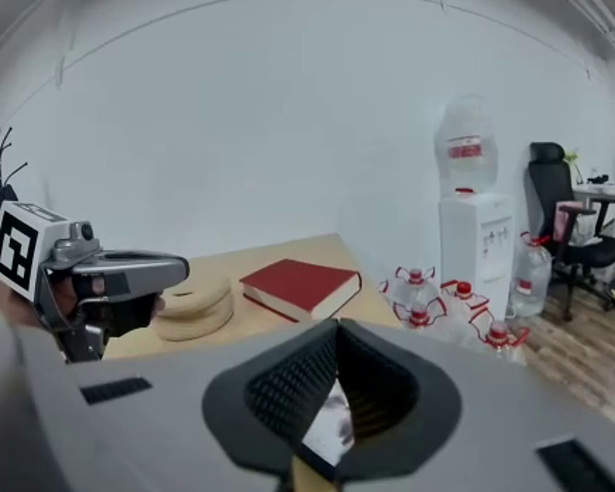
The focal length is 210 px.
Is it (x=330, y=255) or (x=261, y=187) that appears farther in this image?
(x=261, y=187)

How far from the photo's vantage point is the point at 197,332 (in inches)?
17.00

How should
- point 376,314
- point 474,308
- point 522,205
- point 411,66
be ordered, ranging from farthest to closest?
point 522,205 > point 411,66 > point 474,308 > point 376,314

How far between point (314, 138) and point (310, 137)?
22 millimetres

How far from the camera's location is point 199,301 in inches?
16.47

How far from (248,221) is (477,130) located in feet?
3.976

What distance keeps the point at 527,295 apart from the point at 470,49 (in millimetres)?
1685

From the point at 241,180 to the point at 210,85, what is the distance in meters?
0.519

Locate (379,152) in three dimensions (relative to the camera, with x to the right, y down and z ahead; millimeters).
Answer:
(358, -472, 963)

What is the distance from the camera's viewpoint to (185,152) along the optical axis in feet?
3.078

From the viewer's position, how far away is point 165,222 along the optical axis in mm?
1036

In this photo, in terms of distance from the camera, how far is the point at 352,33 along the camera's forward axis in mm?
766

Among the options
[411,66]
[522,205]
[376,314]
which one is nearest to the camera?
[376,314]

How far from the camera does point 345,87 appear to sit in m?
0.864

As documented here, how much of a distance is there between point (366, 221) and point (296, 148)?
1.687 ft

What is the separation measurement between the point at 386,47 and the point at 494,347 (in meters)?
1.445

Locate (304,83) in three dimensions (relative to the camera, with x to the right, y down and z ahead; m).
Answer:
(-0.035, -0.783, 0.857)

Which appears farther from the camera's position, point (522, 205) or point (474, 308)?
point (522, 205)

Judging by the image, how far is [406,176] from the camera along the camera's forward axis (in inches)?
39.39

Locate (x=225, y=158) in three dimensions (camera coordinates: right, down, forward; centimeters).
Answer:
(-40.6, -41.4, 95.6)

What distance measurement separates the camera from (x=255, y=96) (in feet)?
2.857

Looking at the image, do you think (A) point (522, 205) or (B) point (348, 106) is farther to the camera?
(A) point (522, 205)

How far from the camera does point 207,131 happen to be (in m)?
0.914
